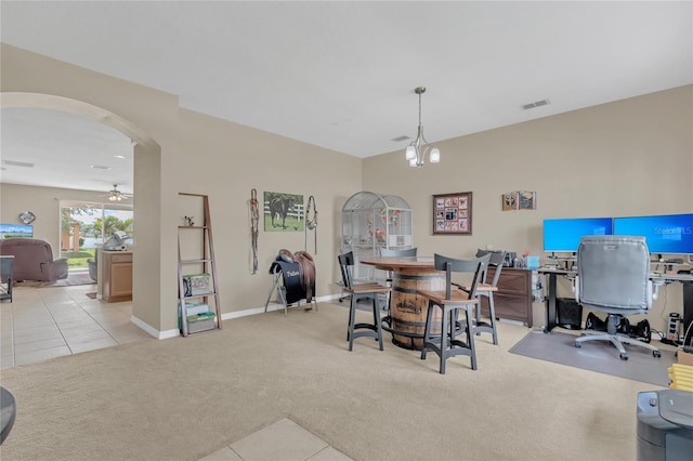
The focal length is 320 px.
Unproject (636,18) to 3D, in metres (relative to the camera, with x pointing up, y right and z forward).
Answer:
(1.64, 2.25, 2.46)

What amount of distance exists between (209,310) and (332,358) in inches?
78.5

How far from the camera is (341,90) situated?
12.1ft

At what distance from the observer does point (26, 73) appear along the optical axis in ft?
9.32

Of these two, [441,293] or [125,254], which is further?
[125,254]

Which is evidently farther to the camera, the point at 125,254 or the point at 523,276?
the point at 125,254

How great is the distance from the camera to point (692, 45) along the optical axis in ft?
9.22

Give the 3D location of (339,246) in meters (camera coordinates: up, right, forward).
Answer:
(-0.31, -0.14, 6.25)

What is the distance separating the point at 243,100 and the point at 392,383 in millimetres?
3578

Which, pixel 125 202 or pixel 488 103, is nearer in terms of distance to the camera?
pixel 488 103

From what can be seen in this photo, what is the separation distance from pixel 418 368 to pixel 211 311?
2.82 m

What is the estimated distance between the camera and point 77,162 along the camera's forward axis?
6.81m

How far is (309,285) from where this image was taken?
5.16 meters

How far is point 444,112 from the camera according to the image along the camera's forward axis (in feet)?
14.1

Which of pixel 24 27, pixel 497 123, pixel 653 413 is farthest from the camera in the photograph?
pixel 497 123

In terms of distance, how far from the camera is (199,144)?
4355 mm

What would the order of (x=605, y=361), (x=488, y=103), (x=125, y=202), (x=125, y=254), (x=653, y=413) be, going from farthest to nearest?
(x=125, y=202) > (x=125, y=254) > (x=488, y=103) > (x=605, y=361) > (x=653, y=413)

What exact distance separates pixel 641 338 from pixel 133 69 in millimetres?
6230

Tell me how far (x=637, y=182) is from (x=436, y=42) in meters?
3.09

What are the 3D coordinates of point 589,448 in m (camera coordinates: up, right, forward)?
(-1.24, 1.38, 1.80)

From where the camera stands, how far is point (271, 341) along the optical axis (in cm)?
362

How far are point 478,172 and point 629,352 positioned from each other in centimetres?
297

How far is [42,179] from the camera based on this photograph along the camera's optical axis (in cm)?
861
